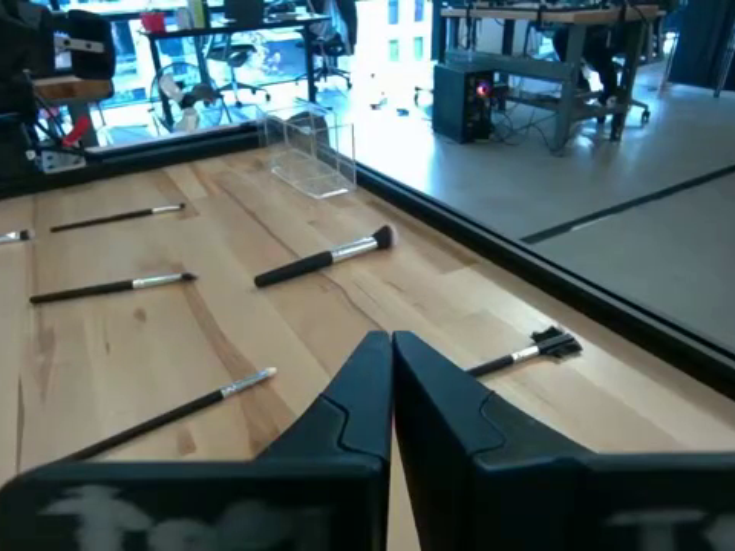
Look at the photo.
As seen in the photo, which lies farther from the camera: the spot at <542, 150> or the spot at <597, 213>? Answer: the spot at <542, 150>
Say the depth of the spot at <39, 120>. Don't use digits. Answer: sixty-one centimetres
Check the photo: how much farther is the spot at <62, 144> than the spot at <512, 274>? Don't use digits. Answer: twenty-four centimetres
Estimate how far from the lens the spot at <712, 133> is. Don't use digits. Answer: three hundred forty-four centimetres
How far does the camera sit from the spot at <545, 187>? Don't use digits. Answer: two hundred seventy-five centimetres
